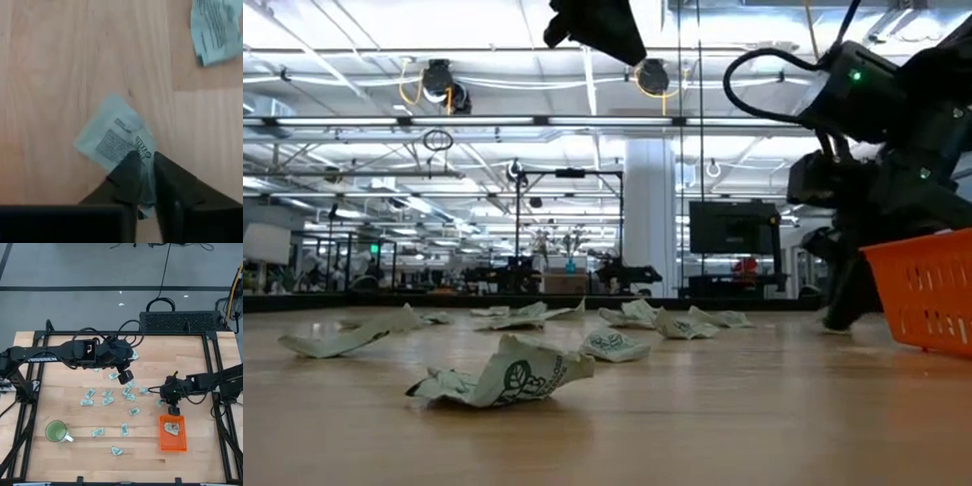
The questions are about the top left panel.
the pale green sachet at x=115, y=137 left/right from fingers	Left: 1.4 centimeters
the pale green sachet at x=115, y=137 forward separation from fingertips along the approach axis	0.9 centimeters
